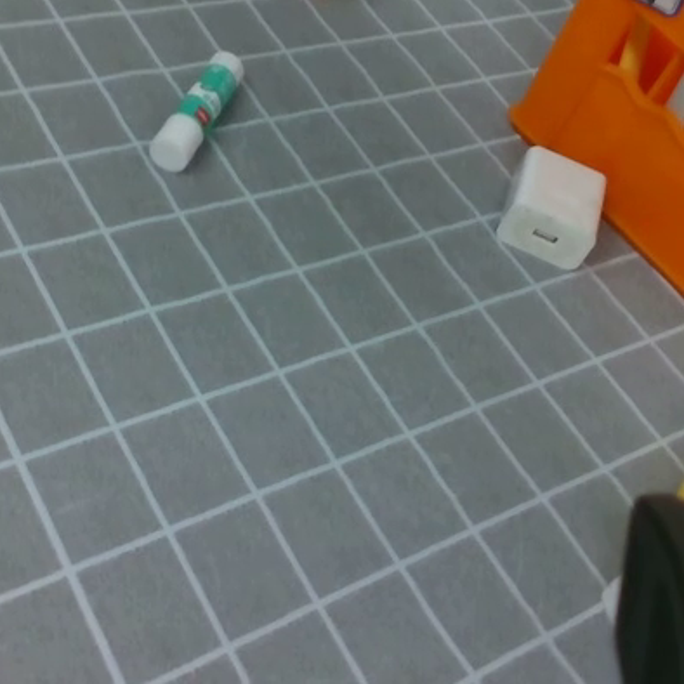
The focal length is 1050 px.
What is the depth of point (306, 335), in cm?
47.5
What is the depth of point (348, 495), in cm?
43.5
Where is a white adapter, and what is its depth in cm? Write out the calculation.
Pixel: (556, 198)
Edge pixels: (510, 189), (597, 228)
Apparent span = √((597 - 510)² + (228 - 189)²) = 95 px
True span ≈ 4.9 cm
Distance from the camera = focal length · true span / apparent span = 1050 · 4.9 / 95 = 54.2 cm
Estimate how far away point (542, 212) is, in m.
0.54
